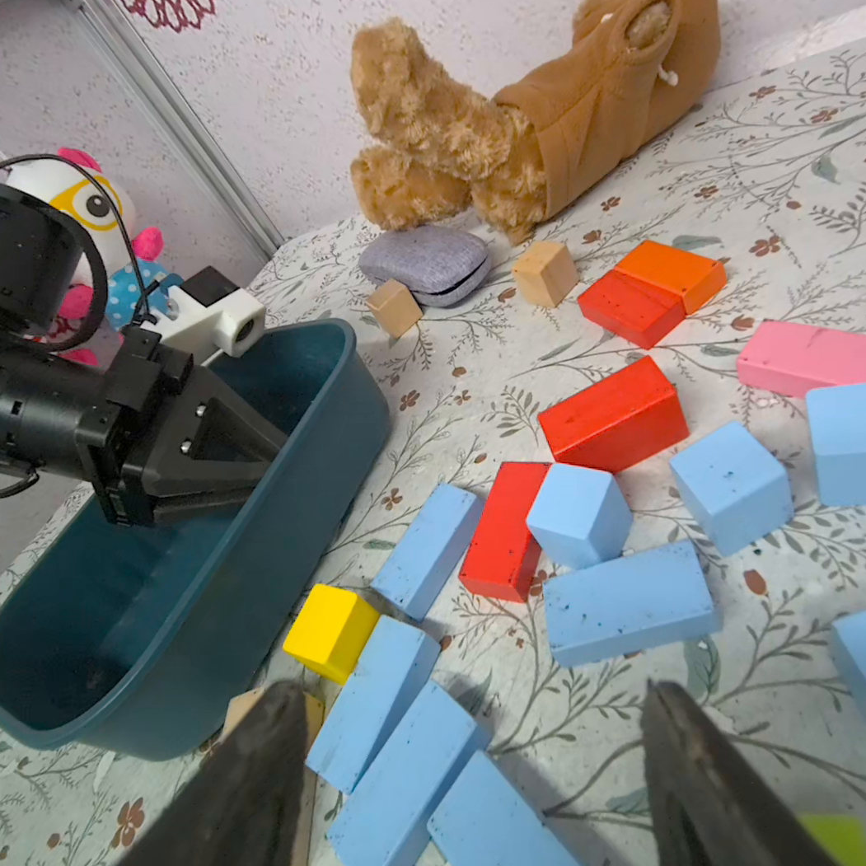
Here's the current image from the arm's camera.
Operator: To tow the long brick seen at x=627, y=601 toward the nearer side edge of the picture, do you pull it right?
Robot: yes
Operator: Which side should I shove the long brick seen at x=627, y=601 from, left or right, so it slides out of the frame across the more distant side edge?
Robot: right
